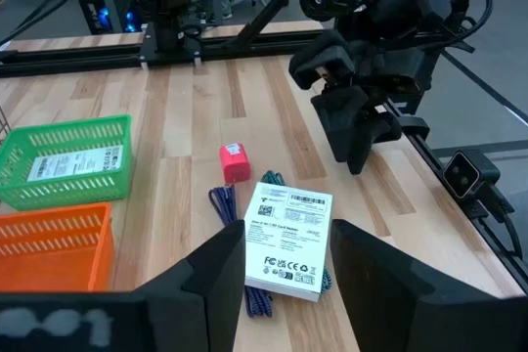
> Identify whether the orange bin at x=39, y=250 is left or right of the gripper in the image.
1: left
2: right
1
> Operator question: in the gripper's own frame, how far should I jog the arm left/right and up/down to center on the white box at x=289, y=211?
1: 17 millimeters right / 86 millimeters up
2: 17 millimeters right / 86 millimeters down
2
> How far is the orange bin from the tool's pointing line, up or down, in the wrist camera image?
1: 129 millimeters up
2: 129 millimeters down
2
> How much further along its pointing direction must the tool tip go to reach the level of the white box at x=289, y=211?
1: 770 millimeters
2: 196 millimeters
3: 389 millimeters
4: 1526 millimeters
2
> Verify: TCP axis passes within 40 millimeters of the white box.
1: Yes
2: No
2
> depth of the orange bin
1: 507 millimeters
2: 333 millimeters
2
